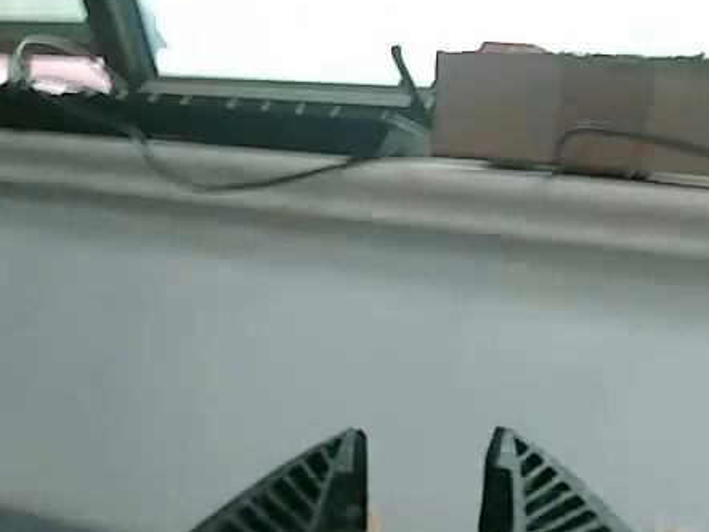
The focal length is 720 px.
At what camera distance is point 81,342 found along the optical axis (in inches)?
18.91

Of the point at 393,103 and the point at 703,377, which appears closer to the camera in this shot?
the point at 703,377

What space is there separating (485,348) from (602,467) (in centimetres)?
8.6

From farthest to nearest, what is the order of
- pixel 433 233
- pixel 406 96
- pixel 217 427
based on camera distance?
pixel 406 96
pixel 217 427
pixel 433 233

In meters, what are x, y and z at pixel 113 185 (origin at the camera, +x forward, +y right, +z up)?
(0.414, -0.131, 0.044)

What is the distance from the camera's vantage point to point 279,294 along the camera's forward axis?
41.6 cm

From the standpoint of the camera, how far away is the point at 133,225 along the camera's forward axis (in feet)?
1.462

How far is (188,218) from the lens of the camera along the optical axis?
0.429 metres

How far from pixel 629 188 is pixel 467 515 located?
0.205 m

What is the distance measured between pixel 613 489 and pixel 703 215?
0.154 meters

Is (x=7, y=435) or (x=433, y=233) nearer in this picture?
(x=433, y=233)

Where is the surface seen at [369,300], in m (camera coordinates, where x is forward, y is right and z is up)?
(0.394, 0.008, -0.019)

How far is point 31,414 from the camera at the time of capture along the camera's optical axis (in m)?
0.509

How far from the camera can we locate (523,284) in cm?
35.7

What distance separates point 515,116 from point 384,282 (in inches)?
4.59

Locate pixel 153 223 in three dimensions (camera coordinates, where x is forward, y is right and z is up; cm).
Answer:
(44.0, -11.7, 2.4)

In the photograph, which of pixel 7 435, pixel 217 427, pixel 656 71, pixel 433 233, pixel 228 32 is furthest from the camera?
pixel 228 32

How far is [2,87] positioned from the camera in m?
0.420

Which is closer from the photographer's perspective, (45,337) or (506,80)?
(506,80)

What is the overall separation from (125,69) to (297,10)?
214 mm

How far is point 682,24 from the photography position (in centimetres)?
62.0

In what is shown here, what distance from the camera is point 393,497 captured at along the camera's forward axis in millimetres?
411

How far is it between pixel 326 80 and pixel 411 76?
0.415ft
